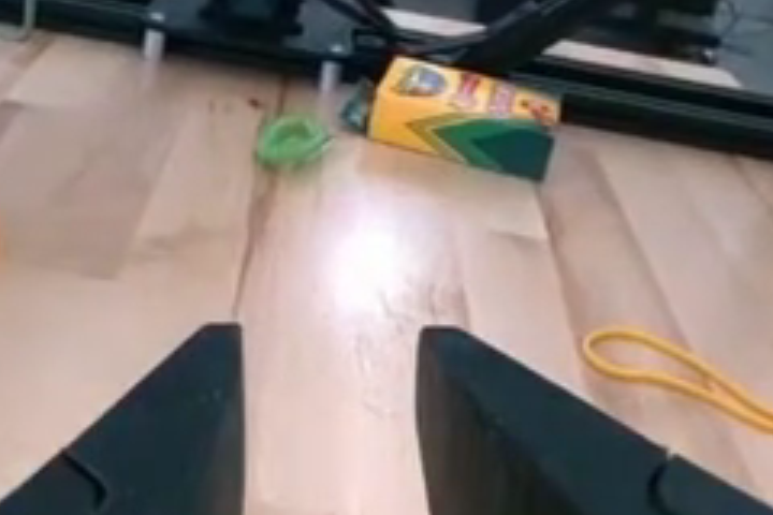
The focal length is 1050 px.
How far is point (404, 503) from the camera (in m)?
0.313
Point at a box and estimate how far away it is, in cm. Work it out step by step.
Pixel: (449, 114)
Edges: (374, 95), (552, 139)
Span in the image = √((552 - 374)² + (139 - 95)²) = 183 px
True span ≈ 9.5 cm
Distance from the camera = focal length · true span / span in the image = 1050 · 9.5 / 183 = 54.5 cm
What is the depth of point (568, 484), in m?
0.070
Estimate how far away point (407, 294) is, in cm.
42.3
